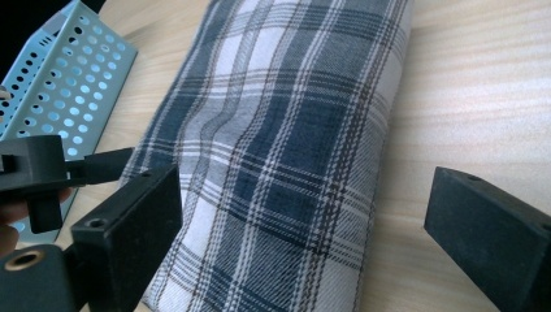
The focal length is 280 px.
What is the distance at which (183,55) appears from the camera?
311 mm

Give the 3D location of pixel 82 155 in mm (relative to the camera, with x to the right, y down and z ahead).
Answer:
(-233, -1, 340)

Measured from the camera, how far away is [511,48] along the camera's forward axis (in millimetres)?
126

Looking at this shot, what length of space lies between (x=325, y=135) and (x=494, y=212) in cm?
6.0

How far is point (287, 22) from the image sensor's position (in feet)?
0.454

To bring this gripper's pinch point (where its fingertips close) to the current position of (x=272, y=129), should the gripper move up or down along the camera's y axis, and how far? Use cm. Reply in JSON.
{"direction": "up", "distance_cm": 1.8}

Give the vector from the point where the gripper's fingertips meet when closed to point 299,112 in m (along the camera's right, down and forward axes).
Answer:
(0.001, -0.024, 0.005)

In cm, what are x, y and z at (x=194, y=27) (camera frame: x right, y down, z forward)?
(-9.3, -14.7, 32.2)

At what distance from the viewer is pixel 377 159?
11.7 centimetres

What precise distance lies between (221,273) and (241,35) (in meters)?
0.121

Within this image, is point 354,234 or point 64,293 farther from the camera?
point 354,234

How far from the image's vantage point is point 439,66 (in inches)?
5.58

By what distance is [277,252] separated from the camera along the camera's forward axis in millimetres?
105

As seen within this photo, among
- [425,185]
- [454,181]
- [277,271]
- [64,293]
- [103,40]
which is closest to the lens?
[64,293]

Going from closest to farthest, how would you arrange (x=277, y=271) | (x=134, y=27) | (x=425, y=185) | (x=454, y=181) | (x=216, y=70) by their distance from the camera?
(x=454, y=181) < (x=277, y=271) < (x=425, y=185) < (x=216, y=70) < (x=134, y=27)

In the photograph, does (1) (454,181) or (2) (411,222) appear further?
(2) (411,222)

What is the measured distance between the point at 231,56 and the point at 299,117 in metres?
0.064

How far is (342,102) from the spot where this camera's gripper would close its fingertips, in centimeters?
3.3

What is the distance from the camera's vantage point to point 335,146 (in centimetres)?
10.8

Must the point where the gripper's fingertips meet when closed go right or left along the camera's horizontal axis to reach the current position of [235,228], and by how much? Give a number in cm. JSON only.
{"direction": "left", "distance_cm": 2.5}

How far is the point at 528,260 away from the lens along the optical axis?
0.056 meters

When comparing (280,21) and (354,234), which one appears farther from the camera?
(280,21)

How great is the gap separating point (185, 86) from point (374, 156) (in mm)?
122

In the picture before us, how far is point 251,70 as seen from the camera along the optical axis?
14.0 centimetres

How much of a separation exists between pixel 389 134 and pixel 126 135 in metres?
0.285

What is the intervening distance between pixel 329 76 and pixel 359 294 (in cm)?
8.7

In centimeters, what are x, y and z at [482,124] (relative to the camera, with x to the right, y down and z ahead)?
(9.0, -1.4, 12.2)
